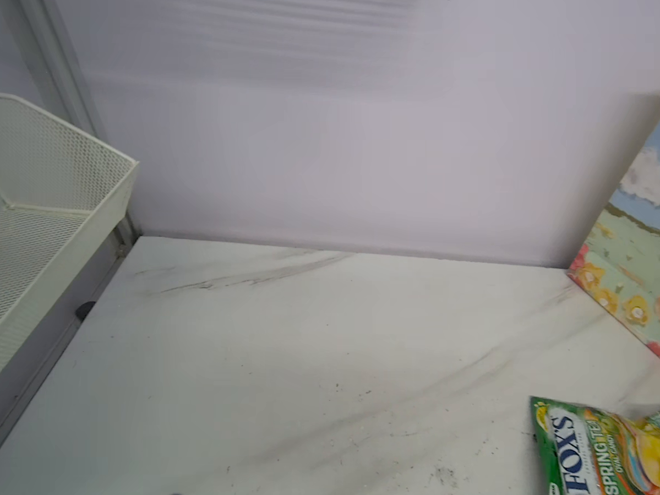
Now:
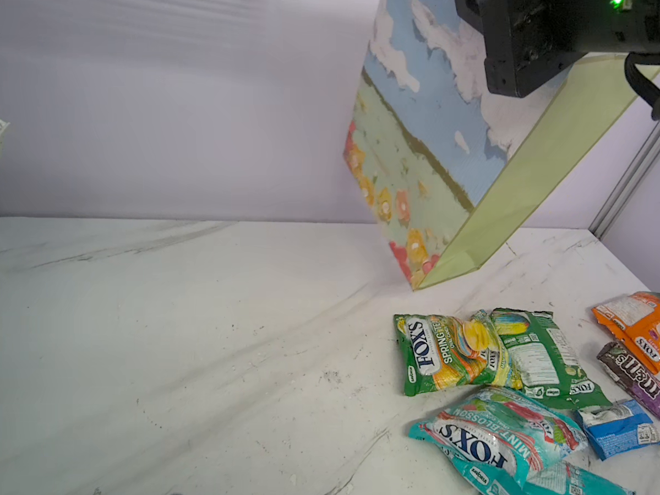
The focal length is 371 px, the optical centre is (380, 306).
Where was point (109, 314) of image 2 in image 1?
[218, 354]
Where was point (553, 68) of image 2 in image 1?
moved
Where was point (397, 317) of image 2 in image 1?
[535, 401]
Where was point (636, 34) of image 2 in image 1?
moved
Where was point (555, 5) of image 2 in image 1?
moved
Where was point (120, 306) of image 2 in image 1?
[229, 346]
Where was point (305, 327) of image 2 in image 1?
[419, 398]
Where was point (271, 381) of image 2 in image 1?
[373, 469]
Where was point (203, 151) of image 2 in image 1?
[329, 176]
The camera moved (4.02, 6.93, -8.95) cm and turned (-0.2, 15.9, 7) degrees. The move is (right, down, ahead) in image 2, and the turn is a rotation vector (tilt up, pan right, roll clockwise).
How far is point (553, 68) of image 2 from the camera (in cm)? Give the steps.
In image 1: it moved, so can't triangulate
Depth by eye: about 20.0 cm
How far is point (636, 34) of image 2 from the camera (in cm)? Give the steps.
In image 1: it moved, so can't triangulate
Depth by eye: about 15.7 cm
